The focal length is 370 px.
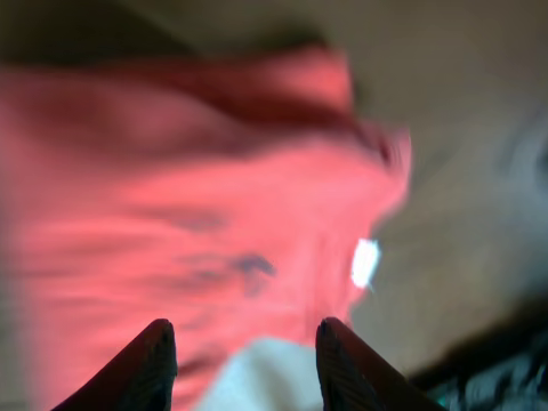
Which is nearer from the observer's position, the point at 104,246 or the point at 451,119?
the point at 104,246

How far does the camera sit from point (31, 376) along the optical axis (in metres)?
0.233

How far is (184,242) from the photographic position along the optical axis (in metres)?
0.234

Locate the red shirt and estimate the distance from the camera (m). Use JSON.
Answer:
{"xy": [187, 195], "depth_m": 0.217}

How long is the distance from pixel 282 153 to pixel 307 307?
128 millimetres

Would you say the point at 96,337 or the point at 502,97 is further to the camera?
the point at 502,97

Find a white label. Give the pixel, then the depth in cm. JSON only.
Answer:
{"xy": [367, 263], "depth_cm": 29.2}

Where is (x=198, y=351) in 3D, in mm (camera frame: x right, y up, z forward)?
(-56, -106, 266)

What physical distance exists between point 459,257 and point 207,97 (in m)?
0.251

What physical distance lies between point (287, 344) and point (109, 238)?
0.161 meters

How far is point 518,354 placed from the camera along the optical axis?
1.143 ft

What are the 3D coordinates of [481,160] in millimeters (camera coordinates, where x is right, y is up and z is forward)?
(162, 35, 301)

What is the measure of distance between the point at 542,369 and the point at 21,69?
47.6 centimetres

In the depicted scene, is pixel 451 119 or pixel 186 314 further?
pixel 451 119

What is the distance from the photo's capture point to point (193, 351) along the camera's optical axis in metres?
0.264

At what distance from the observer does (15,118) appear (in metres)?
0.184

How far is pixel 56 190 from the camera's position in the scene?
198 mm

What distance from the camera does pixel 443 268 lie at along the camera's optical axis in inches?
12.74

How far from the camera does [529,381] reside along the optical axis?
362 mm
